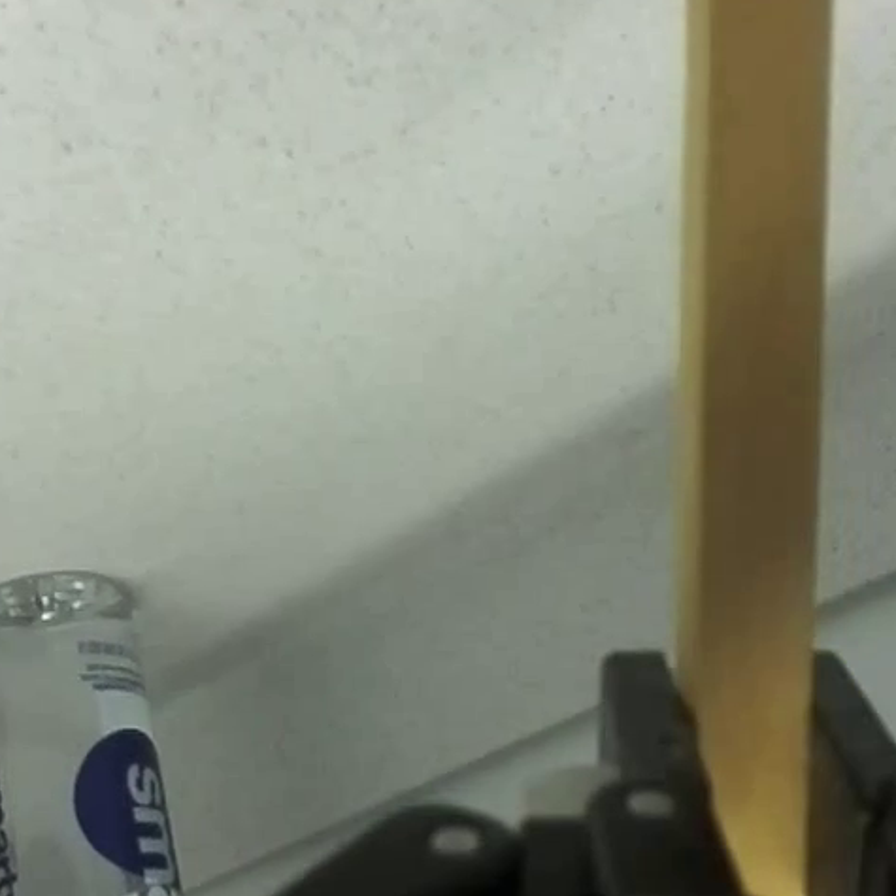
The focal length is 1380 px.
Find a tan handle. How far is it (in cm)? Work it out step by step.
Pixel: (757, 300)
Opposite edges: (678, 417), (822, 420)
Apparent size = sqrt((822 - 678)^2 + (420 - 417)^2) = 144 px
True size ≈ 1.5 cm
Depth = focal length * true size / apparent size = 1380 * 1.5 / 144 = 14.4 cm
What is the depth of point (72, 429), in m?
0.497
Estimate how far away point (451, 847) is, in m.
0.118
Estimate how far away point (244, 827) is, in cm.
73.3
